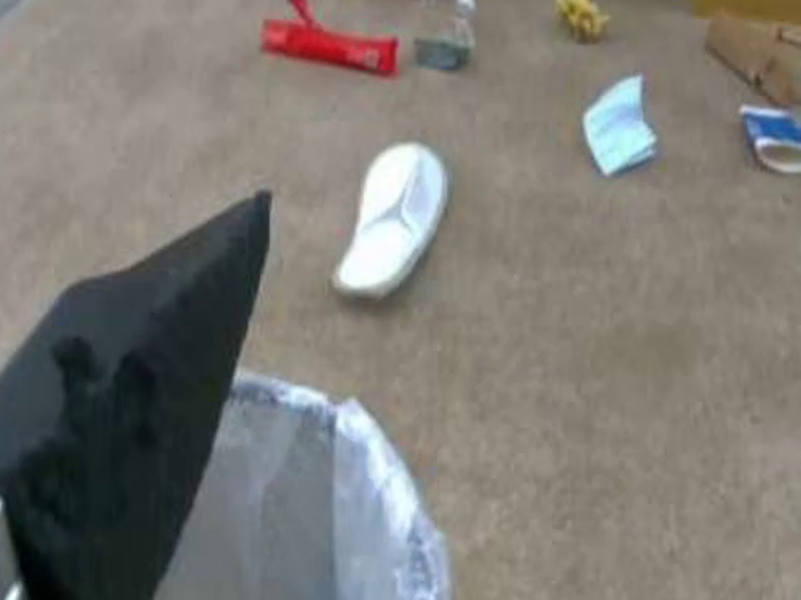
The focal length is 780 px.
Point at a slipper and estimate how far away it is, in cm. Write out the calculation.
Location: (404, 193)
Opposite edges: (359, 211), (433, 235)
Apparent size = √((433 - 359)² + (235 - 211)²) = 78 px
True size ≈ 9.7 cm
Depth = focal length · true size / apparent size = 780 · 9.7 / 78 = 97.0 cm
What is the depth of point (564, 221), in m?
1.008
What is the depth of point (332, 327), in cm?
84.8
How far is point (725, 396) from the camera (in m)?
0.812
